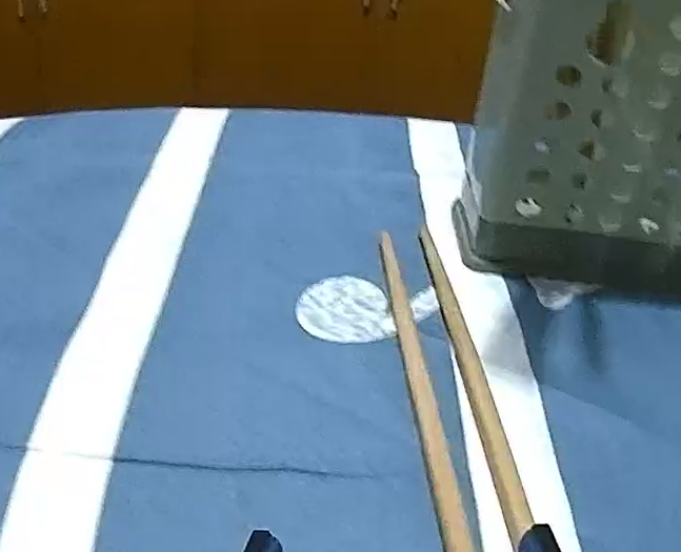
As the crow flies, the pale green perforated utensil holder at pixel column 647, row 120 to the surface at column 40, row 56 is 142.9 cm.
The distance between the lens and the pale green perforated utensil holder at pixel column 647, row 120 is 22.0 cm.
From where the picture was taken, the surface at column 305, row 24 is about 132.0 cm away.
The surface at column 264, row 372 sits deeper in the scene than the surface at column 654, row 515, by 3.8 cm.
